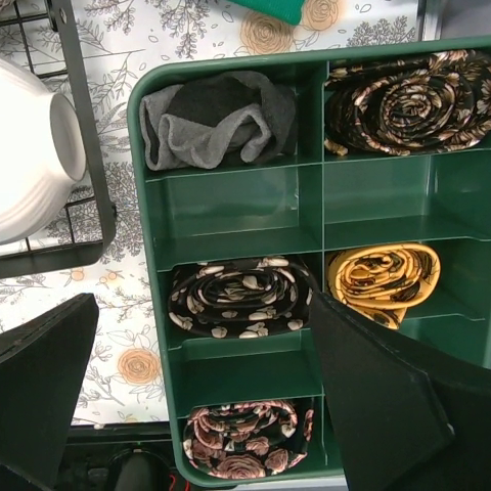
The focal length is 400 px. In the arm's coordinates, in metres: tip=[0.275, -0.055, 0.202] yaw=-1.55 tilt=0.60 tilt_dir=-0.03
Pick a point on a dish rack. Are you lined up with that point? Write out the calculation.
Dish rack: pixel (79, 253)
Going straight down, the gripper lands at: (197, 210)
Offset right in the picture ≈ -0.089 m
Offset up in the picture ≈ -0.024 m
Picture right, in the arm's axes = (cos(yaw), sin(yaw)) = (cos(-1.55), sin(-1.55)) = (0.021, -1.000)
Picture up, in the arm's axes = (-sin(yaw), cos(yaw)) = (1.000, 0.021)
Move = offset right * picture right + offset up * picture up = -0.089 * (0.021, -1.000) + (-0.024) * (1.000, 0.021) = (-0.026, 0.088) m
New position = tip + move = (0.275, -0.055) + (-0.026, 0.088) = (0.249, 0.033) m
Distance to move = sqrt((-0.026)^2 + 0.088^2) = 0.092 m
Lined up (within 0.02 m)? 0.092 >= 0.02, so no
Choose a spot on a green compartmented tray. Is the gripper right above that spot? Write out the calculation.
Green compartmented tray: pixel (313, 204)
Going straight down, the gripper lands at: (197, 210)
Offset right in the picture ≈ 0.083 m
Offset up in the picture ≈ 0.012 m
Picture right, in the arm's axes = (cos(yaw), sin(yaw)) = (cos(-1.55), sin(-1.55)) = (0.021, -1.000)
Picture up, in the arm's axes = (-sin(yaw), cos(yaw)) = (1.000, 0.021)
Move = offset right * picture right + offset up * picture up = 0.083 * (0.021, -1.000) + 0.012 * (1.000, 0.021) = (0.014, -0.083) m
New position = tip + move = (0.275, -0.055) + (0.014, -0.083) = (0.289, -0.138) m
Distance to move = sqrt(0.014^2 + (-0.083)^2) = 0.084 m
Lined up (within 0.02 m)? 0.084 >= 0.02, so no
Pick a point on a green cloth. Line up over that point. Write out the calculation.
Green cloth: pixel (288, 14)
Going straight down, the gripper lands at: (197, 210)
Offset right in the picture ≈ 0.062 m
Offset up in the picture ≈ 0.138 m
Picture right, in the arm's axes = (cos(yaw), sin(yaw)) = (cos(-1.55), sin(-1.55)) = (0.021, -1.000)
Picture up, in the arm's axes = (-sin(yaw), cos(yaw)) = (1.000, 0.021)
Move = offset right * picture right + offset up * picture up = 0.062 * (0.021, -1.000) + 0.138 * (1.000, 0.021) = (0.139, -0.059) m
New position = tip + move = (0.275, -0.055) + (0.139, -0.059) = (0.414, -0.114) m
Distance to move = sqrt(0.139^2 + (-0.059)^2) = 0.151 m
Already lined up (within 0.02 m)? 0.151 >= 0.02, so no
